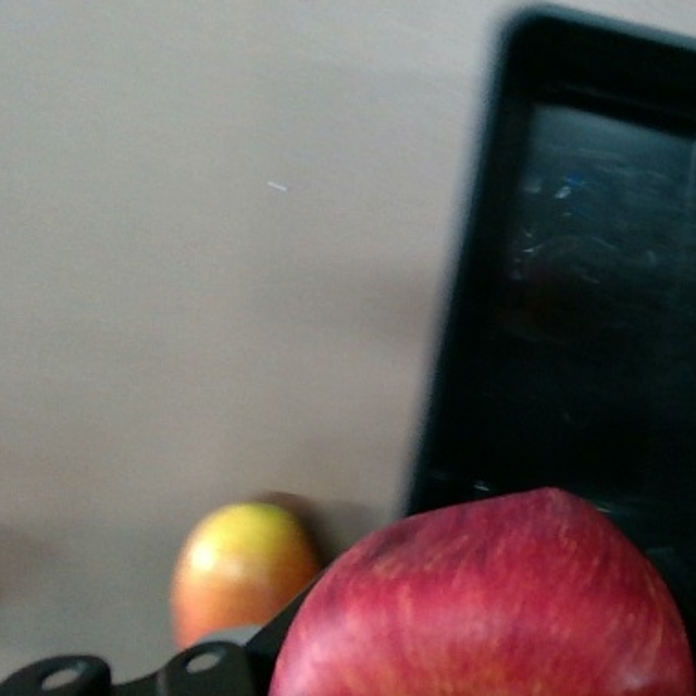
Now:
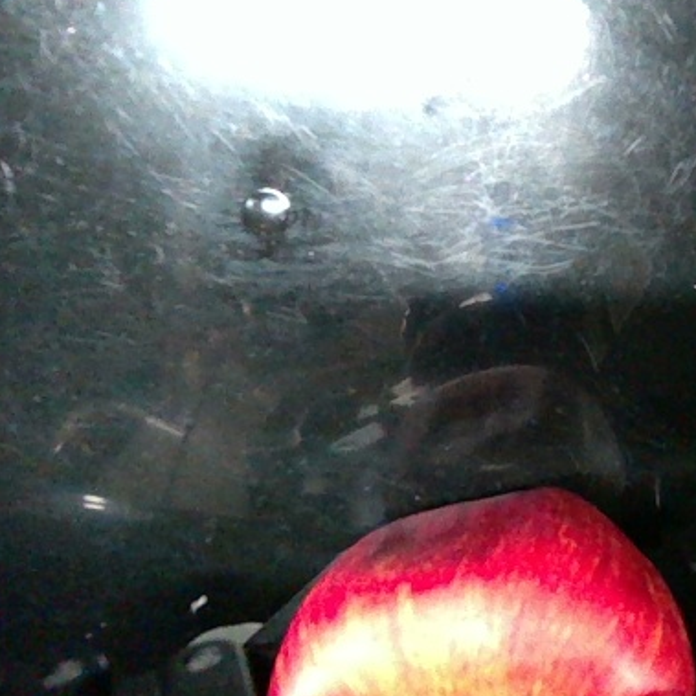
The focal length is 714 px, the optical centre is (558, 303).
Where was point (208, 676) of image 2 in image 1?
on the gripper
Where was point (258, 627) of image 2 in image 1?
on the gripper
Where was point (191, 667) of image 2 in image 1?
on the gripper
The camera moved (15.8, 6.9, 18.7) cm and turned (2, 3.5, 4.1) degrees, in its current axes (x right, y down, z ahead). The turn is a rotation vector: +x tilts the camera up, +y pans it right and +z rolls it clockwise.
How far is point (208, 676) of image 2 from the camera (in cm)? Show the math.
In image 1: it moves with the camera, so can't triangulate
Estimated depth ≈ 10.6 cm
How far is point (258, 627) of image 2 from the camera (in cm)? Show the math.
In image 1: it moves with the camera, so can't triangulate
Estimated depth ≈ 11.9 cm
